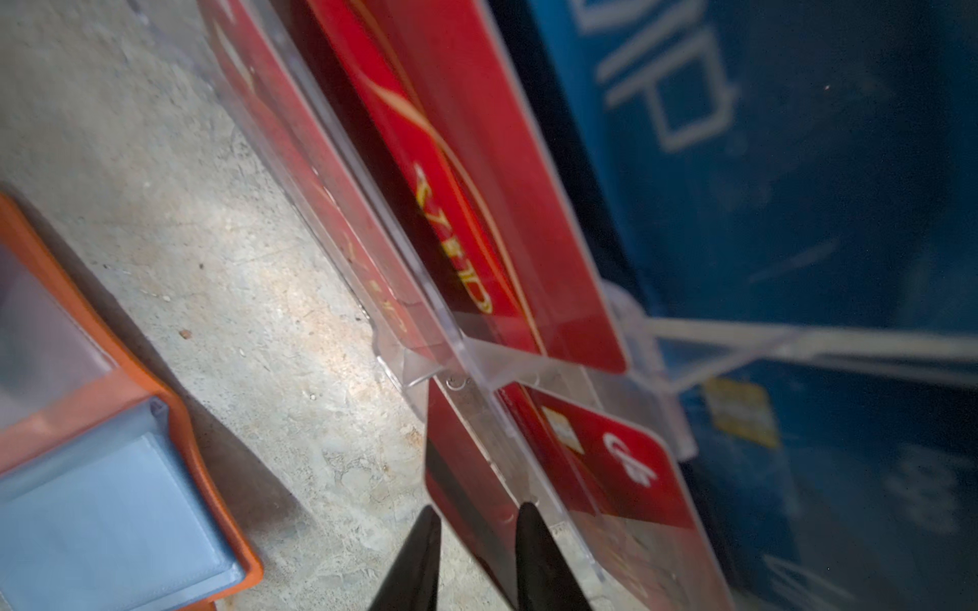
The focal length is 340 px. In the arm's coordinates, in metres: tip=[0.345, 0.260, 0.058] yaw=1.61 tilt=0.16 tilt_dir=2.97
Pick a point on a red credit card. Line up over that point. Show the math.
Red credit card: pixel (443, 143)
Going straight down, the gripper lands at: (464, 431)
Error right in the picture ≈ -0.005 m
Error up in the picture ≈ 0.085 m
Picture right, in the arm's axes = (cos(yaw), sin(yaw)) = (cos(1.61), sin(1.61)) = (-0.039, 0.999)
Picture up, in the arm's axes = (-sin(yaw), cos(yaw)) = (-0.999, -0.039)
Move = error right × picture right + error up × picture up = -0.005 × (-0.039, 0.999) + 0.085 × (-0.999, -0.039) = (-0.085, -0.008) m
Target = tip + move = (0.345, 0.260) + (-0.085, -0.008) = (0.260, 0.252) m
Distance to move = √((-0.085)² + (-0.008)²) = 0.085 m
Lined up to begin with (within 0.02 m)? 0.085 ≥ 0.02, so no
